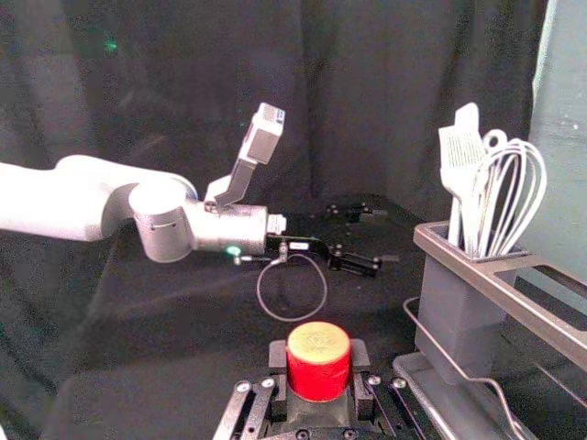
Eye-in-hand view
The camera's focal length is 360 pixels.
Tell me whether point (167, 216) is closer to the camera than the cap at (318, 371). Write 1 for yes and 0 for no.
0
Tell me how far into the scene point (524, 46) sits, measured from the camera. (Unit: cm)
73.7 centimeters
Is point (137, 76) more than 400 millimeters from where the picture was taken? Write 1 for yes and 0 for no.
1
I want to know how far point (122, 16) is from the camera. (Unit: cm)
65.5 centimeters
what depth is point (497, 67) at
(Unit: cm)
76.0 centimeters
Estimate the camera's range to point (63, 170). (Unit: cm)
40.4 centimeters
